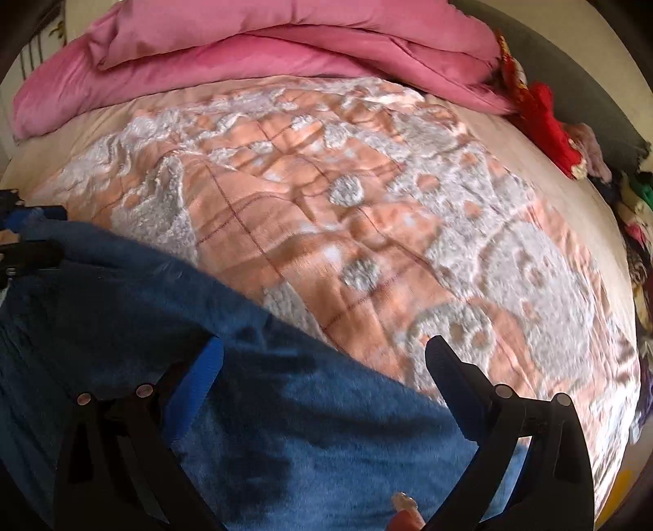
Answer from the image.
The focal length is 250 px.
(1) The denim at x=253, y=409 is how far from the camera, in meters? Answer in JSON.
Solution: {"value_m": 0.092}
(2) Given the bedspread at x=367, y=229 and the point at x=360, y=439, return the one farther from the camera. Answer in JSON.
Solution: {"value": "bedspread at x=367, y=229"}
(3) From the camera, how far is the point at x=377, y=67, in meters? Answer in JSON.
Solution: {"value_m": 0.318}
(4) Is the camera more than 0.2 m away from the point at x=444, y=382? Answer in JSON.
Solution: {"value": false}
